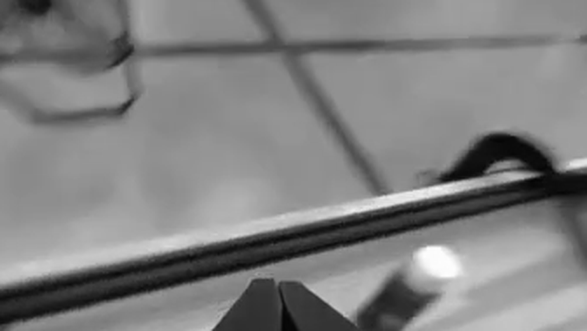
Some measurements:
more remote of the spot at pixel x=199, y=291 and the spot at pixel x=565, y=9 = spot at pixel x=565, y=9
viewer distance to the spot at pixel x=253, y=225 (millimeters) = 460
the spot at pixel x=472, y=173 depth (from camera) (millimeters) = 657
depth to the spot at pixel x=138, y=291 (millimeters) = 390
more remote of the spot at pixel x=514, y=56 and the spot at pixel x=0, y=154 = spot at pixel x=514, y=56
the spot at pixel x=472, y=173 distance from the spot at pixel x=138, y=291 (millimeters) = 415
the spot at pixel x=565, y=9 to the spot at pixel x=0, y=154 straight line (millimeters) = 3267
